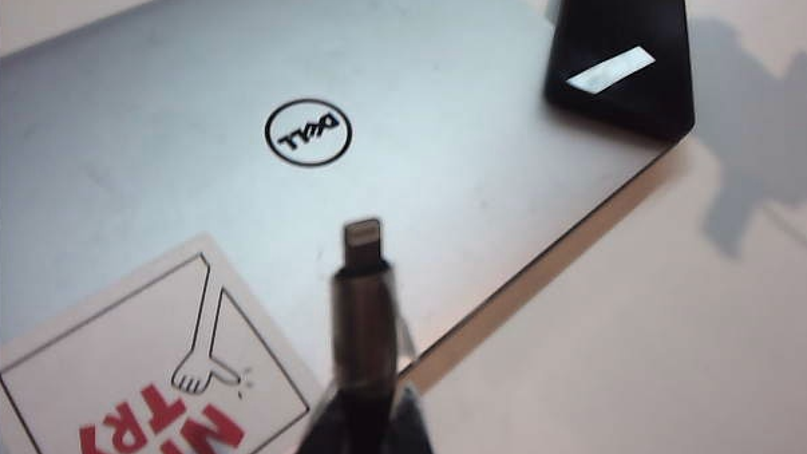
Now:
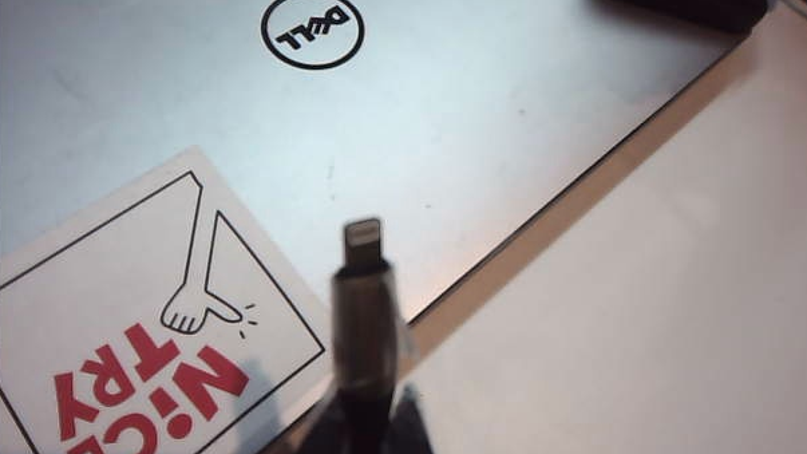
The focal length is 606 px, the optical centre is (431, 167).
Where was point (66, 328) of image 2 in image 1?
[90, 388]
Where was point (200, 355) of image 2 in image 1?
[203, 412]
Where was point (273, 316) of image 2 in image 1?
[267, 380]
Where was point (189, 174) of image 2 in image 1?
[199, 256]
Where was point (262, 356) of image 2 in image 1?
[257, 414]
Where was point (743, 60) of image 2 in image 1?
[676, 161]
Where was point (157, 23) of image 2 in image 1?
[177, 126]
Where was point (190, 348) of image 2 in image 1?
[196, 406]
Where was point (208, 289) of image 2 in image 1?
[212, 356]
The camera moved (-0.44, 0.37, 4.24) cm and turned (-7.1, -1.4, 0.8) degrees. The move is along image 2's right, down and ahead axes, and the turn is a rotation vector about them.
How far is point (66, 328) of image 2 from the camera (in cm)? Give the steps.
Match in image 1: (90, 388)
Lens distortion: small
Without the rotation = (90, 388) rotated by (7.1, 1.4, -0.8) degrees = (124, 308)
Disparity in x = 124 - 66 = 58 px
Pixels from centre = 124 - 431 = -307 px
Depth = (focal length × move right - pixels from centre × move ahead) / disparity = (606 × (-0.44) - (-307) × 4.24) / 58 = (-266.64 - (-1301.68)) / 58 = 1035.04 / 58 = 17.8 cm
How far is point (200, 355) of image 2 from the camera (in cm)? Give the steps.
Match in image 1: (203, 412)
Lens distortion: small
Without the rotation = (203, 412) rotated by (7.1, 1.4, -0.8) degrees = (231, 330)
Disparity in x = 231 - 200 = 31 px
Pixels from centre = 231 - 431 = -200 px
Depth = (focal length × move right - pixels from centre × move ahead) / disparity = (606 × (-0.44) - (-200) × 4.24) / 31 = (-266.64 - (-848)) / 31 = 581.36 / 31 = 18.8 cm
